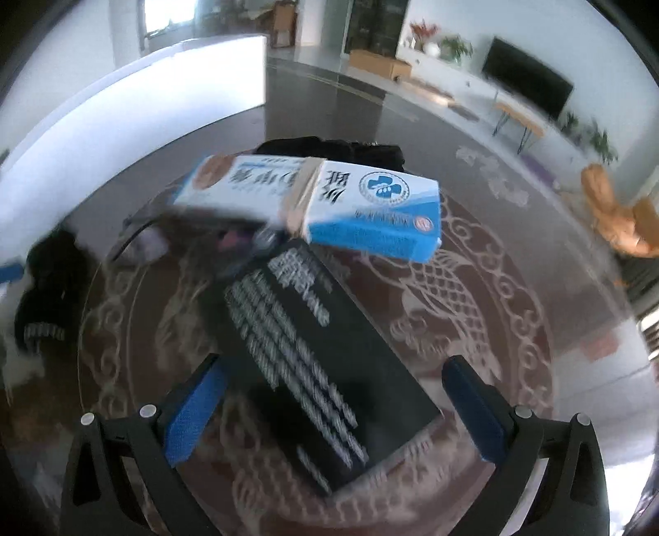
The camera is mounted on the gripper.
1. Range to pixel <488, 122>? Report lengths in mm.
Estimated at 1727 mm.
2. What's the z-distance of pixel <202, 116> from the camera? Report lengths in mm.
191 mm from the camera.
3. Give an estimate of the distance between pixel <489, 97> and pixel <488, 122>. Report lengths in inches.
10.1 in or so.
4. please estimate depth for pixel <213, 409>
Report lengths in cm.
Pixel <213, 409> sits about 7.9 cm away.
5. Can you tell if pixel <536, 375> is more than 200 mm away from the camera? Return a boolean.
False
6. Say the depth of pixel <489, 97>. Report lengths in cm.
The camera is 155.9 cm from pixel <489, 97>.
